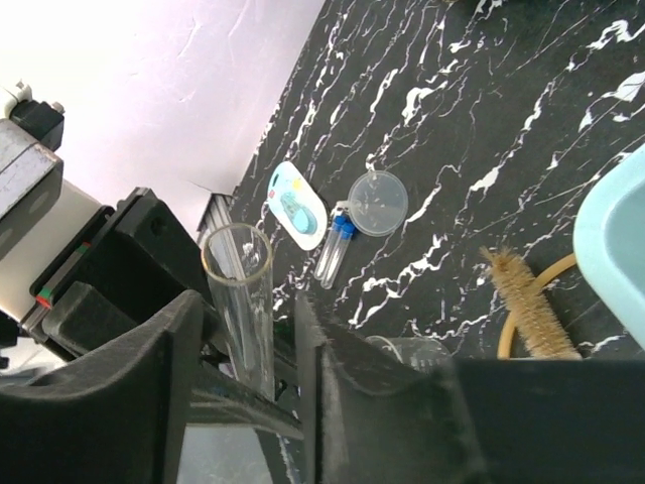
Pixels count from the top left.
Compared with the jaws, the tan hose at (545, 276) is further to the right in the image.
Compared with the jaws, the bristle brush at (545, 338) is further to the right in the image.
